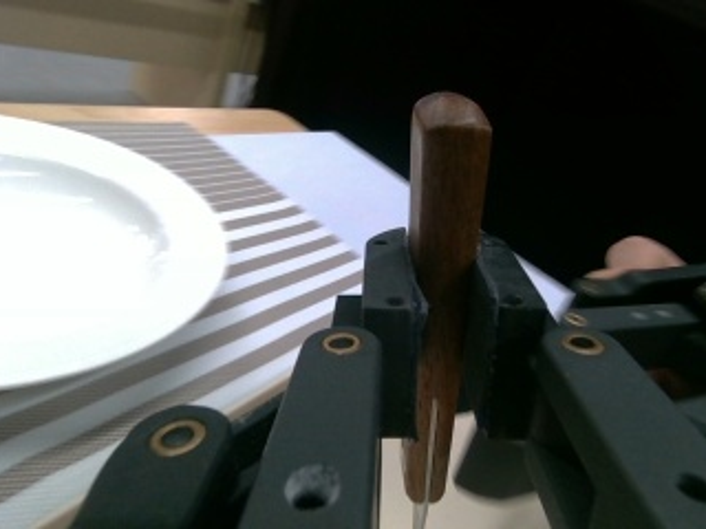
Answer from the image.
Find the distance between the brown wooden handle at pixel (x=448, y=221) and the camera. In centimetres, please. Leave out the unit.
8.7
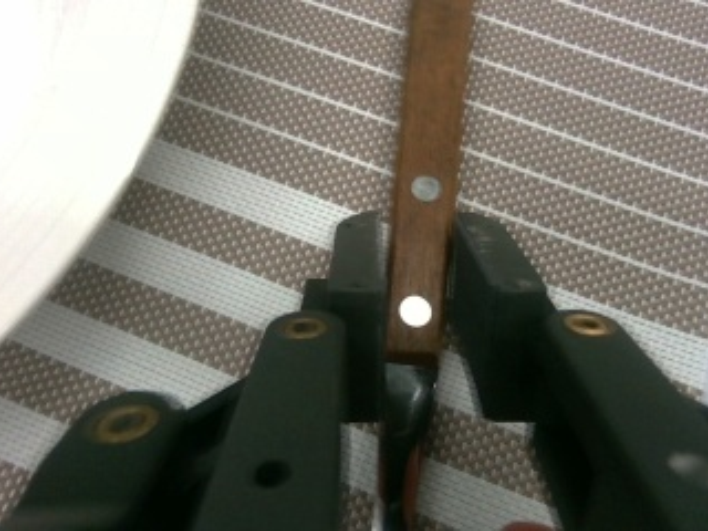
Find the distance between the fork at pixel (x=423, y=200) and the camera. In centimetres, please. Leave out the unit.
9.8
